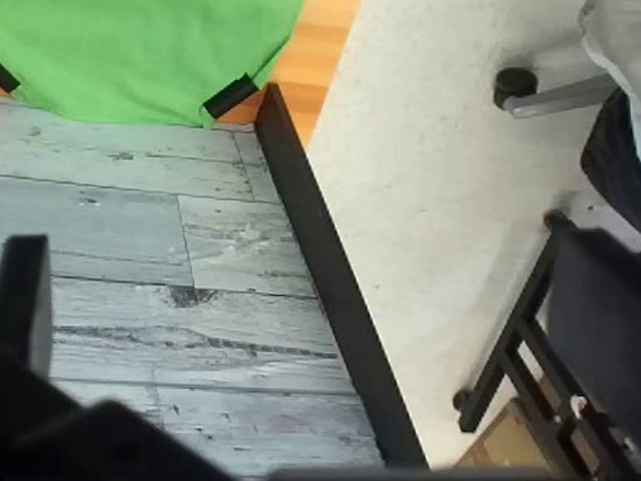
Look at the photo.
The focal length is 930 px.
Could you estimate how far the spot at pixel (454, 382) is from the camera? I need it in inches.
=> 79.3
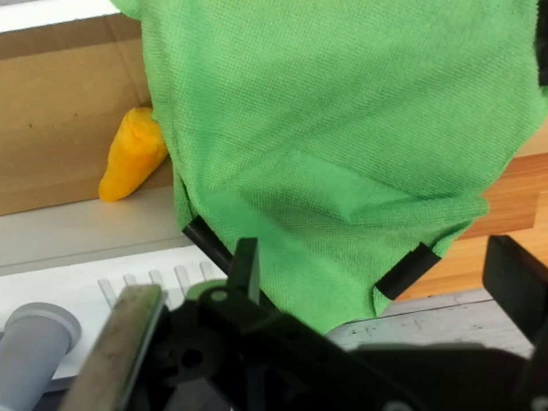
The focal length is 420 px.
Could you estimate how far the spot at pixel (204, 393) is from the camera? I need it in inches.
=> 13.6
